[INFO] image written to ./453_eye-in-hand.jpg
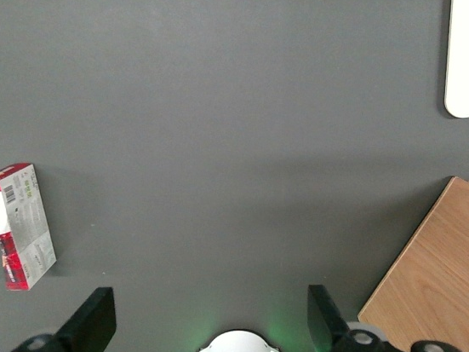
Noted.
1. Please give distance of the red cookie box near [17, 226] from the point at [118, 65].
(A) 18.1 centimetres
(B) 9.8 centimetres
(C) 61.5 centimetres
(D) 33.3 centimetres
D
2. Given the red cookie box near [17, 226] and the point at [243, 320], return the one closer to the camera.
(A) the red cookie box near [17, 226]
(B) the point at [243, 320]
A
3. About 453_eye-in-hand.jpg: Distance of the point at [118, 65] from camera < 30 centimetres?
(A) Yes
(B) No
B
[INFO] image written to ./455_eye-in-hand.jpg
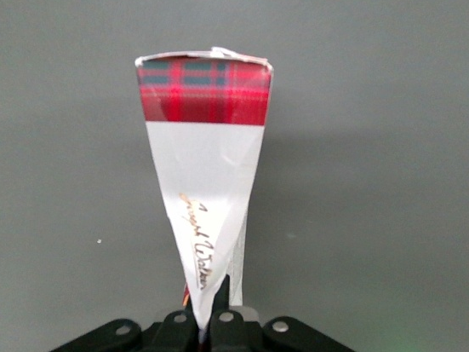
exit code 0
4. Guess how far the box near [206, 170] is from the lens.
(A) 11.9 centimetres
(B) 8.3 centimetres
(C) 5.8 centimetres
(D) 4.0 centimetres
A
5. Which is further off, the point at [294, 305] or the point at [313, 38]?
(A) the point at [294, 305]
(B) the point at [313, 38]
A
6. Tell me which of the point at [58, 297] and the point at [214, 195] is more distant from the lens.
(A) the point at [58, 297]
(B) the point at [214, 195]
A
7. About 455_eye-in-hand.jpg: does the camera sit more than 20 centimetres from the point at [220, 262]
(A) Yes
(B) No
B
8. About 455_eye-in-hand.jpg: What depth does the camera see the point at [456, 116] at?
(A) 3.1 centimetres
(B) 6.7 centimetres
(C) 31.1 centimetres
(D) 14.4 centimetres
C
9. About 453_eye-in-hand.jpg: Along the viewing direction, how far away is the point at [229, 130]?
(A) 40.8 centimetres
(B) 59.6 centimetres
B
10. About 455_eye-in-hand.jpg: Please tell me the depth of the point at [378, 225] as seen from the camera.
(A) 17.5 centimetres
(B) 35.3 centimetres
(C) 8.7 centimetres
B
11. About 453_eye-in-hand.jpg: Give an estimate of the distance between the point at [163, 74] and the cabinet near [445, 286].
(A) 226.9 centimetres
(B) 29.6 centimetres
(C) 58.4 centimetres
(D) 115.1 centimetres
C
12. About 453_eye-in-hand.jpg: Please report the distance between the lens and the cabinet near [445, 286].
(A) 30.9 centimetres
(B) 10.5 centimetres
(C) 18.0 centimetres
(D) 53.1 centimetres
D
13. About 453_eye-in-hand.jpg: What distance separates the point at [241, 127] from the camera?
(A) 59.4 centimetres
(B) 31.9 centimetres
A
